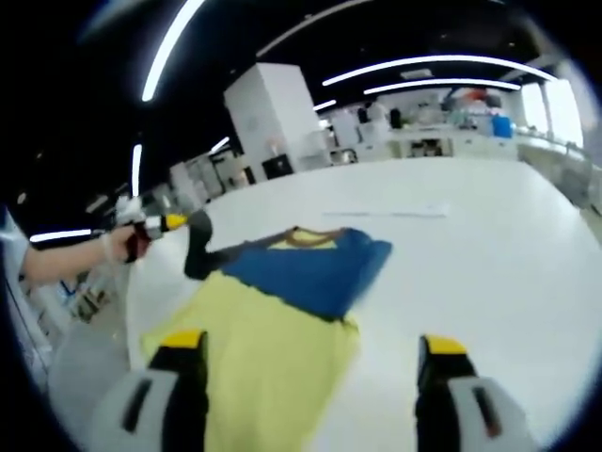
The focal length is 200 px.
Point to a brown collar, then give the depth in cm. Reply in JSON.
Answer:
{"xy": [303, 237], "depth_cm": 40.9}

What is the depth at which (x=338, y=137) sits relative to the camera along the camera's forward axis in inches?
89.23

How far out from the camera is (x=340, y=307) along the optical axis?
0.693ft

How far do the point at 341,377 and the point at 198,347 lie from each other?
13.2 centimetres

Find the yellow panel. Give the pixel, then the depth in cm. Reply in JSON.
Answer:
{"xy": [258, 359], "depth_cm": 18.8}

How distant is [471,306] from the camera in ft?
0.503

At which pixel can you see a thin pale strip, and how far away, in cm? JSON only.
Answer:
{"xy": [390, 214], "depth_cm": 39.0}

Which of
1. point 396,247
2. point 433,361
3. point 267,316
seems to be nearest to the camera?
point 433,361

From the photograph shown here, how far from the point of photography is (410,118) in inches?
176.55

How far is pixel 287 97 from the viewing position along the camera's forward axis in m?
2.484

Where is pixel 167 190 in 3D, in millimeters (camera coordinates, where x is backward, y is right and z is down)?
(-4781, -4392, -1618)

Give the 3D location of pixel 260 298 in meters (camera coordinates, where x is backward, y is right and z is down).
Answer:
(-0.282, -0.075, 0.084)

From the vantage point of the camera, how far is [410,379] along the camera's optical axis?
0.125 meters

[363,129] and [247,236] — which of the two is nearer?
[247,236]

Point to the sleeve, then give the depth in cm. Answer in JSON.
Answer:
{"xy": [200, 247], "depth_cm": 42.8}

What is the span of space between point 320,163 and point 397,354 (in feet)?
10.692

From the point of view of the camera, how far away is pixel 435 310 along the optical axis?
174 mm

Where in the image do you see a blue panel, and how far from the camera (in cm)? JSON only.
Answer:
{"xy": [316, 268], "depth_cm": 30.2}

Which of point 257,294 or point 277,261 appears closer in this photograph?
point 257,294

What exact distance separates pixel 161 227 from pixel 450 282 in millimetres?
527

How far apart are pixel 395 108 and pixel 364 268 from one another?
678.7 centimetres

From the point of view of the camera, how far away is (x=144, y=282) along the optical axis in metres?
0.535
